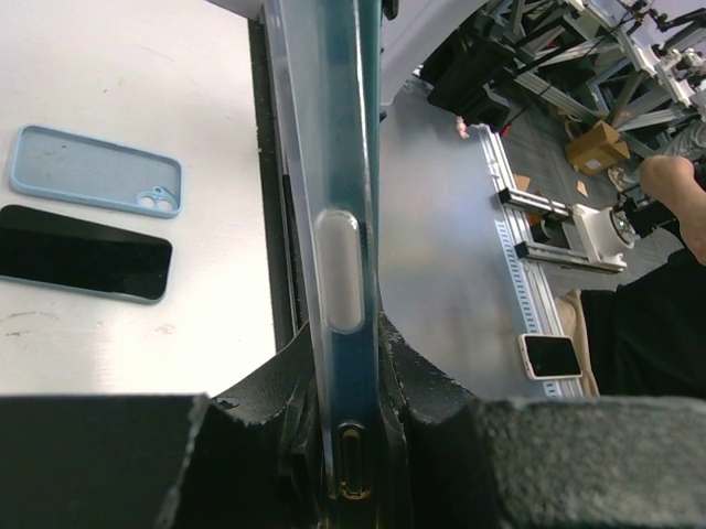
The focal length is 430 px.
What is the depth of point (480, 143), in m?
0.942
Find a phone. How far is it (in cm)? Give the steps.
Location: (84, 251)
Opposite edges: (76, 289), (88, 221)
Size in pixels = sqrt((88 - 76)^2 + (289 - 221)^2) = 69 px
Physical size: about 6.7 cm
Depth = focal length * physical size / size in pixels = 430 * 6.7 / 69 = 41.8 cm
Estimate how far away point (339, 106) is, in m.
0.061
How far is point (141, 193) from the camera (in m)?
0.452
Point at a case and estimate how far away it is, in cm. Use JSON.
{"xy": [94, 173], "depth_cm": 43.1}
